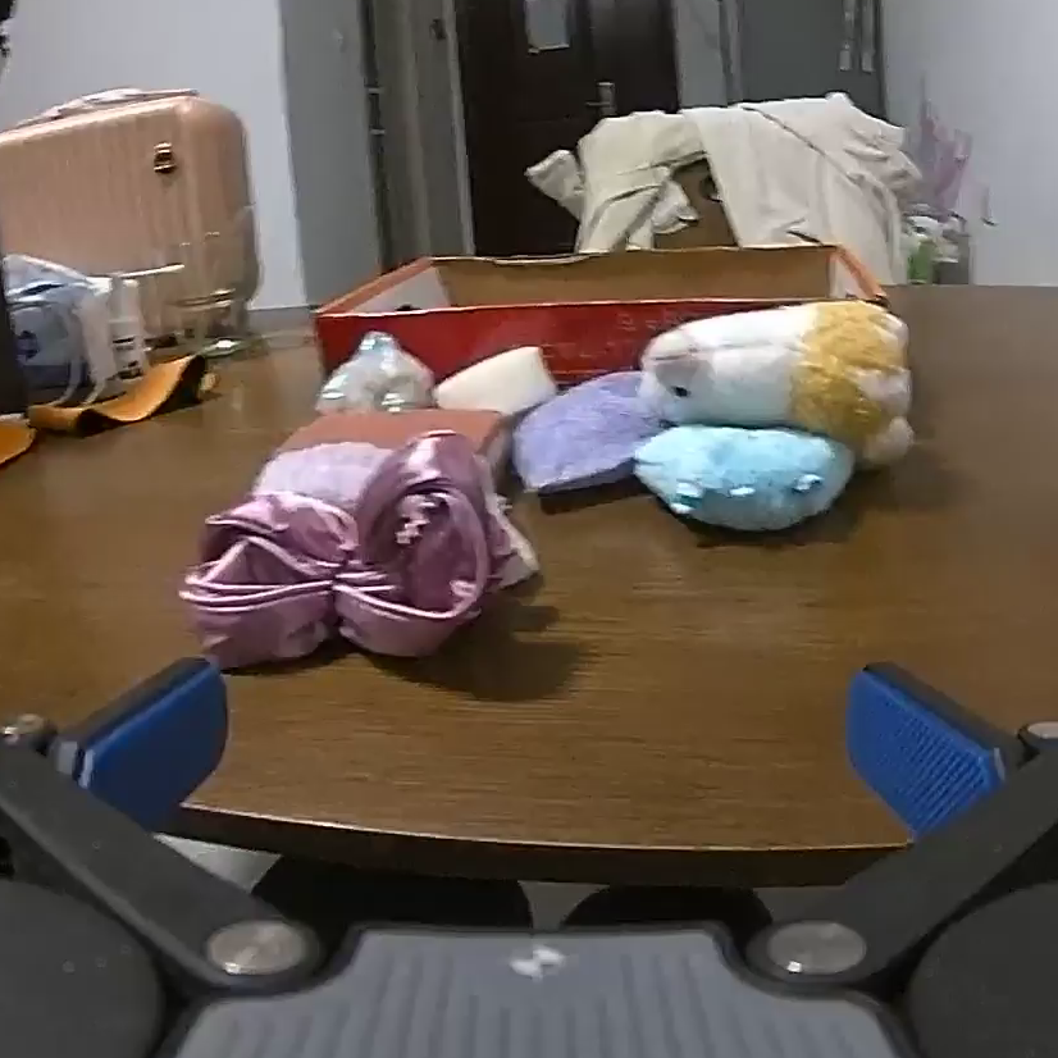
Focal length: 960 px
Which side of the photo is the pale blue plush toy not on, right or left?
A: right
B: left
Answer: B
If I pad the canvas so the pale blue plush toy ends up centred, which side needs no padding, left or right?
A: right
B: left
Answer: B
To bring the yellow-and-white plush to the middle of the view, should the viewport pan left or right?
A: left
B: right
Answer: B
